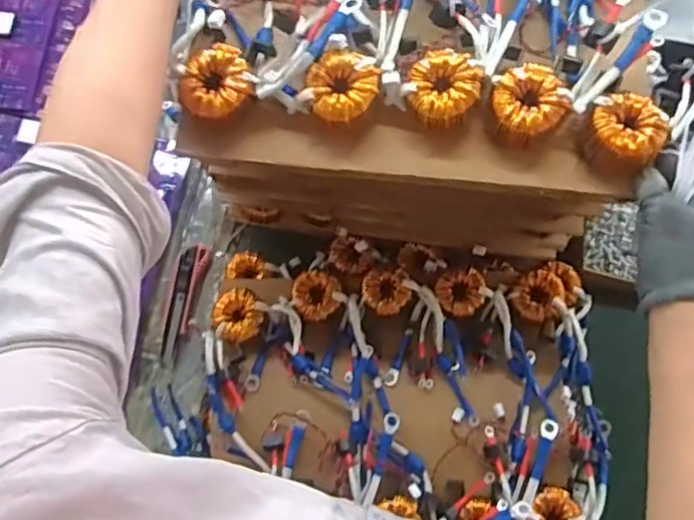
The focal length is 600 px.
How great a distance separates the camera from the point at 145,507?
0.281 meters

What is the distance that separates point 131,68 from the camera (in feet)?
1.436

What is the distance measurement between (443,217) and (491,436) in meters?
0.248

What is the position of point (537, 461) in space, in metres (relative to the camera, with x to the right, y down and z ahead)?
(0.202, 0.213, 0.640)

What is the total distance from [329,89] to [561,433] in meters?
0.451

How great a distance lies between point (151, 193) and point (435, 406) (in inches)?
16.62

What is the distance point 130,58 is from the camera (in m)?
0.438

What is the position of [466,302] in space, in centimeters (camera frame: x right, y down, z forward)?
(13.7, 4.9, 69.2)

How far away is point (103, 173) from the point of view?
37.3cm

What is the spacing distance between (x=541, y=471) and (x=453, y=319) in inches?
7.20

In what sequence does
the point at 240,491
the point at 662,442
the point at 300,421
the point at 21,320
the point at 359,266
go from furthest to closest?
1. the point at 359,266
2. the point at 300,421
3. the point at 662,442
4. the point at 240,491
5. the point at 21,320

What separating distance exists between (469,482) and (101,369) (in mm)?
451

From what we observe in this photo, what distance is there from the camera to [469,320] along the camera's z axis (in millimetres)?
712

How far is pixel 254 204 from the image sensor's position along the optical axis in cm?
68.9

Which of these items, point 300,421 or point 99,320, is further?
point 300,421

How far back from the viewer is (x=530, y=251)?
0.726 metres

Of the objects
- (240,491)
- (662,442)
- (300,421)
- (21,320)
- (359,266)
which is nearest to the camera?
(21,320)

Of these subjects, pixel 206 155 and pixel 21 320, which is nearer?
pixel 21 320

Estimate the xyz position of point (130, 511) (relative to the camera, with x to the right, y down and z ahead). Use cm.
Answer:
(-9.9, 11.5, 27.4)

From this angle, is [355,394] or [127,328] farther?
[355,394]

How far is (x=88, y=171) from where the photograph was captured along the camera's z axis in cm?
37.1

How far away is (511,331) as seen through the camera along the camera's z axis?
68.4cm

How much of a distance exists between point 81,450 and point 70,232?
5.24 inches
